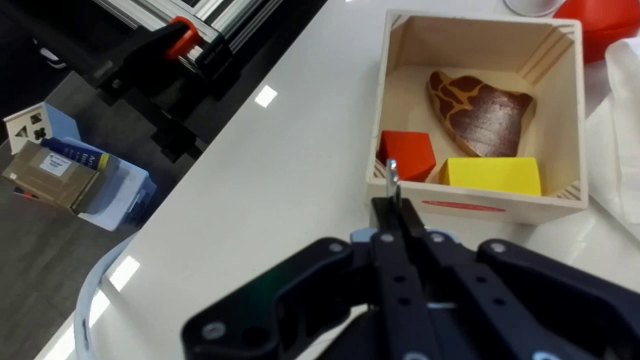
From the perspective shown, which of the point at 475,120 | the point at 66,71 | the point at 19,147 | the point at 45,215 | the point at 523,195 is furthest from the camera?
the point at 66,71

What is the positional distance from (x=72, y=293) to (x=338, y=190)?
1.221 meters

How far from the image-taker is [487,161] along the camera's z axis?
0.257m

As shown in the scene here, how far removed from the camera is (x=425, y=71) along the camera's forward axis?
31.3cm

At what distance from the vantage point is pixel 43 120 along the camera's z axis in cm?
117.7

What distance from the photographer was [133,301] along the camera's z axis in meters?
0.286

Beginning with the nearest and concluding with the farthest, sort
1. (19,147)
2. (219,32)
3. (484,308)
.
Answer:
(484,308)
(219,32)
(19,147)

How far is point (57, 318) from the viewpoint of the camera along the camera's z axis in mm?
1137

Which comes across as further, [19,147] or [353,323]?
[19,147]

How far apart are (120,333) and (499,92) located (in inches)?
13.70

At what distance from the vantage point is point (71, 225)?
1.213 metres

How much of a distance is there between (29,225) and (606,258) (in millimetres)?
1530

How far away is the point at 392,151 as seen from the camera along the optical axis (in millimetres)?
256

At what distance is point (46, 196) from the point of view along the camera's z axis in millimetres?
1017

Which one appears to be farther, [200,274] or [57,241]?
[57,241]

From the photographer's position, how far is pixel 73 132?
1.257 metres

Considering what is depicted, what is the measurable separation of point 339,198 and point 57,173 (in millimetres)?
1064

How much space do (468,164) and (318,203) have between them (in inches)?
4.53

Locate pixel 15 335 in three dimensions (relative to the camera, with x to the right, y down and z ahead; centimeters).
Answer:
(-95.1, 47.7, 113.7)

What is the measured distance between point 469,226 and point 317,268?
203 mm

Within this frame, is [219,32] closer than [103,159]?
Yes

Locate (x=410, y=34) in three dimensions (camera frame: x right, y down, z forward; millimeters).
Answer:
(66, -111, 277)

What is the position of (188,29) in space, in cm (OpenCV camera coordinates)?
(-12.6, -14.2, 34.3)
